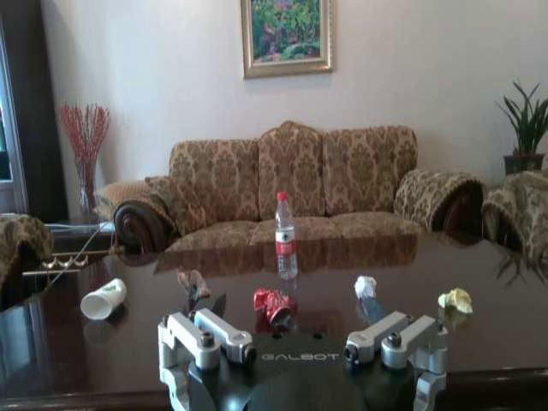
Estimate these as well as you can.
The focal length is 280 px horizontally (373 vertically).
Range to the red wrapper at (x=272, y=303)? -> 665 mm
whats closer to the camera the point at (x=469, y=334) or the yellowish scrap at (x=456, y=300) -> The point at (x=469, y=334)
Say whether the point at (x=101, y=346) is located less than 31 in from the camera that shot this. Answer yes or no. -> Yes
